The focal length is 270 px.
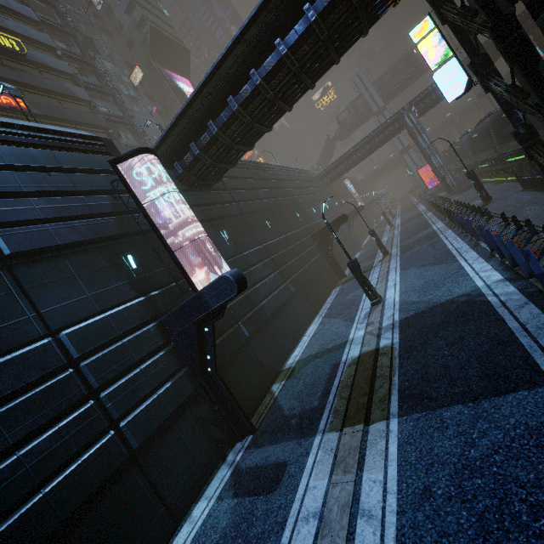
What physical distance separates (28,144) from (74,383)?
842 centimetres

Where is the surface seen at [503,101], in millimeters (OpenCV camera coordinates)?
(8389, -6173, 9852)

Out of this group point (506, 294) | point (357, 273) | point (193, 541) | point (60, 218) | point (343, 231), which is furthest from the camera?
point (343, 231)

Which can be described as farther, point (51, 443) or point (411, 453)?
point (51, 443)

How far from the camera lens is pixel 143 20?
41.5 m

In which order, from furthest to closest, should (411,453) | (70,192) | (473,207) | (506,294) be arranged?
1. (473,207)
2. (70,192)
3. (506,294)
4. (411,453)

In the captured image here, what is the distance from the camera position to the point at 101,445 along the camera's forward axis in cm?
653

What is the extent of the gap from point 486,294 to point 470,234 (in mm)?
7209

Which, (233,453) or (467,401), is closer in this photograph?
(467,401)

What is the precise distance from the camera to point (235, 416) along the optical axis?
9.23 meters

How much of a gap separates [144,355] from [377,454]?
677 cm

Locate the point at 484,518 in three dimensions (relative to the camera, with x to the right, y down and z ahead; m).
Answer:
(2.82, 3.27, 3.61)

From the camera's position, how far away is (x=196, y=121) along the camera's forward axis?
1200 centimetres

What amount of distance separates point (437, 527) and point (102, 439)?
279 inches

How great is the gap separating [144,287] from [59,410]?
4.35 meters

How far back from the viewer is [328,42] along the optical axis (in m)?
9.94

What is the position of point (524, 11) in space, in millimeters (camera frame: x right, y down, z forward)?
(25205, -26055, 27203)

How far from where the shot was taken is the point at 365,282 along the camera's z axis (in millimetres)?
13289

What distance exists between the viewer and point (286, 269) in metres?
18.1

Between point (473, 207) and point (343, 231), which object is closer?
point (473, 207)

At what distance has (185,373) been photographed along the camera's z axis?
29.8ft

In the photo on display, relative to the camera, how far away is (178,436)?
816cm

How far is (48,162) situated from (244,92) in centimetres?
754
